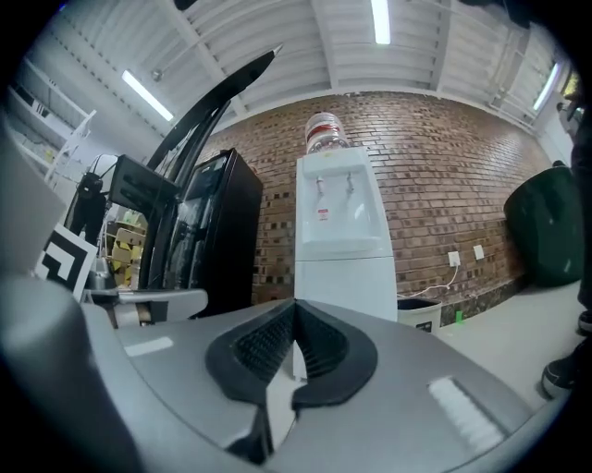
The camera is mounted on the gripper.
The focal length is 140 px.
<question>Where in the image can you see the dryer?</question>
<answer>This photo doesn't show any dryer.</answer>
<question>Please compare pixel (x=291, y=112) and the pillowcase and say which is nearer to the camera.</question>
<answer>I don't see the pillowcase anywhere in the frame.</answer>
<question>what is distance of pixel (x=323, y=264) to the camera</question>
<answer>around 398 mm</answer>
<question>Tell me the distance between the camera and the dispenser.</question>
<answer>around 374 mm</answer>
